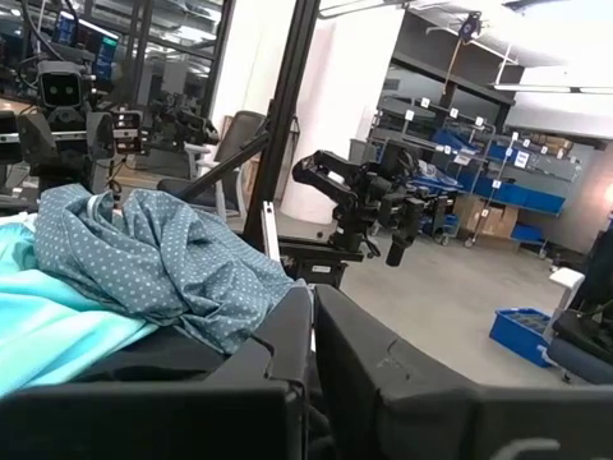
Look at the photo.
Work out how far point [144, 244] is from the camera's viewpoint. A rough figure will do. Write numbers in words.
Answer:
three hundred ninety-one millimetres
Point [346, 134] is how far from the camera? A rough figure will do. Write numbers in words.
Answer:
four thousand six hundred twenty-eight millimetres
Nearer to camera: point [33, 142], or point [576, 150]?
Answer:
point [33, 142]
